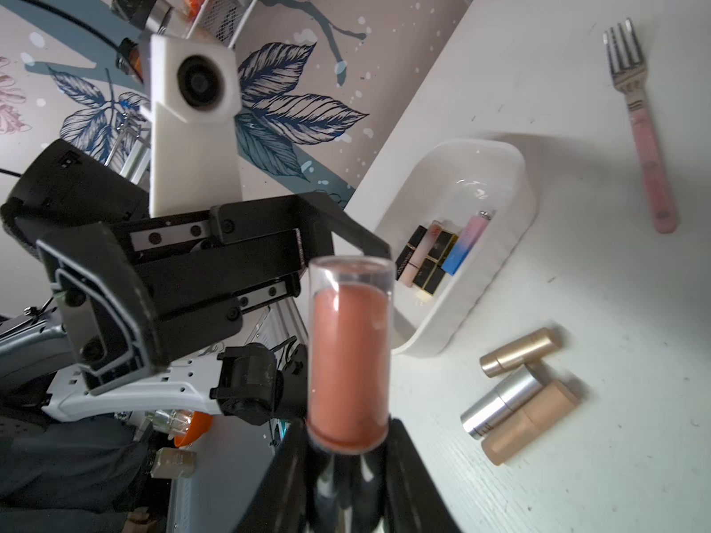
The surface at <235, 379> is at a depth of 39 cm.
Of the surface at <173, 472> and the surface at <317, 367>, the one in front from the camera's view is the surface at <317, 367>.
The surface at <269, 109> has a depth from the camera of 58 cm.
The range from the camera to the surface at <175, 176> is 15 cm.
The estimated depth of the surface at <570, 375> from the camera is 25 cm.
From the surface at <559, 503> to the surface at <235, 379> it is 35 cm.
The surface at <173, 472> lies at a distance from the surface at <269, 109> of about 76 cm.
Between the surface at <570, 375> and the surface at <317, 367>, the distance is 26 cm.
